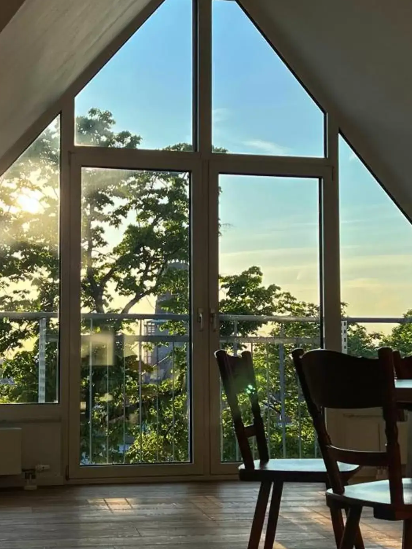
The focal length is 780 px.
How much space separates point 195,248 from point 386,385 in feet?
10.9

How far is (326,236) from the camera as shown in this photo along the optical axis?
562 cm

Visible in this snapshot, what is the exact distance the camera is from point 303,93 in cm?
569

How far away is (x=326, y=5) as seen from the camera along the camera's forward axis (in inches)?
191

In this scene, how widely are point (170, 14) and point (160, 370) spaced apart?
2.49m

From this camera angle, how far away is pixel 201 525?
12.4 feet

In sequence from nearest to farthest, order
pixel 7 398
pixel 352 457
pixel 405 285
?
pixel 352 457 → pixel 7 398 → pixel 405 285

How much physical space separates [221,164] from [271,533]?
10.3 feet

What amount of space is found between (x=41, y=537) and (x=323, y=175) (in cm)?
330

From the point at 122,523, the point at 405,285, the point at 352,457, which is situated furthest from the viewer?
the point at 405,285

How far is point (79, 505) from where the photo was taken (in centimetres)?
425

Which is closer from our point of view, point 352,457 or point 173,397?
point 352,457

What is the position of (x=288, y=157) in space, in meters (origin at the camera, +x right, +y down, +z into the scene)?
(0.58, -0.83, 5.59)

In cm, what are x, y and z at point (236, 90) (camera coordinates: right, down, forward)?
(21, -130, 554)

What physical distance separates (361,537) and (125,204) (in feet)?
9.85

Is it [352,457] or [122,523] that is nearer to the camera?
[352,457]

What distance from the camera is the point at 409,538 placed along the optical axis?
2092 millimetres

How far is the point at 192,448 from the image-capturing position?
5187mm

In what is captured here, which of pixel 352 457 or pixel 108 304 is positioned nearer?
pixel 352 457

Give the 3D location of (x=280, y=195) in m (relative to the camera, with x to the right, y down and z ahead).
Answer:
(0.53, -0.56, 5.61)

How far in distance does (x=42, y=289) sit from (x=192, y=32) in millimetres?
2107

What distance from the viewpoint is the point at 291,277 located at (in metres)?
5.56

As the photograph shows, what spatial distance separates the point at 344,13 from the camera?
4.78 m
